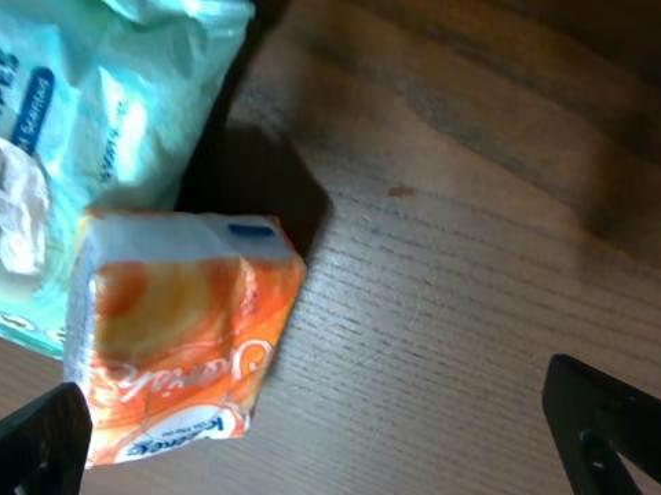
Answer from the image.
I need to know whether the crinkled orange packet @ <187, 279> is less than 6 cm from the hand's fingertips.
1: Yes
2: No
1
How far should I advance the hand so its fingertips are level with the crinkled turquoise plastic packet @ <95, 74>?
1: 2.5 cm
2: 4.8 cm
1
In this wrist-cam shot, is the crinkled turquoise plastic packet @ <95, 74> right of the fingers?
1: No
2: Yes
1
